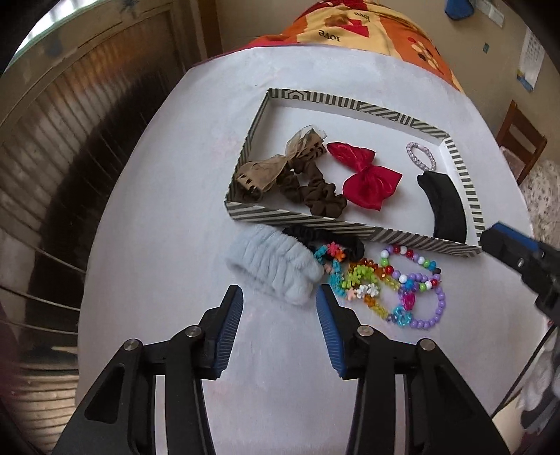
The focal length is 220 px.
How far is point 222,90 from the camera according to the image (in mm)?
336

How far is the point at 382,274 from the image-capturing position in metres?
0.201

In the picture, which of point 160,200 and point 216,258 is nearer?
point 216,258

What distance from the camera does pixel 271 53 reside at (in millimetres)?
337

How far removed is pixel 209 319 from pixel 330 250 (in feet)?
0.445

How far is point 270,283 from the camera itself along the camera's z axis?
0.582ft

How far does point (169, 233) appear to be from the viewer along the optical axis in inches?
8.74

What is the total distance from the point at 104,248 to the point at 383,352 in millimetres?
304

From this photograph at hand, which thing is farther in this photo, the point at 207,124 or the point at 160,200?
the point at 207,124

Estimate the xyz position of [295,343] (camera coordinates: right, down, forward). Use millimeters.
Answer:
(15, 101, 182)

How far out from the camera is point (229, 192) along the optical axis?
20.1 cm

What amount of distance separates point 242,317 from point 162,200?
0.565ft

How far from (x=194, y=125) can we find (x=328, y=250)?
0.282 m

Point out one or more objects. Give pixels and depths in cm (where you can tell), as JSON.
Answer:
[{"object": "light blue fuzzy band", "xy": [269, 263]}, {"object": "black scrunchie", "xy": [315, 233], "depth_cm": 20.8}, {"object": "brown scrunchie", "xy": [315, 196], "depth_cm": 21.7}, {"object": "tan bow", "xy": [273, 168], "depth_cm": 21.2}, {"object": "pink hair tie", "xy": [421, 155]}, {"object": "white tablecloth", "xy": [157, 210], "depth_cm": 23.3}]

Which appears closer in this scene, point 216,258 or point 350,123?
point 216,258

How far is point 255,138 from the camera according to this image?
262 mm

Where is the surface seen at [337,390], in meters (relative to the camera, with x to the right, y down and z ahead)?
(0.055, 0.150, 0.162)

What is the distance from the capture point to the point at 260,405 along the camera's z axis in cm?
15.6
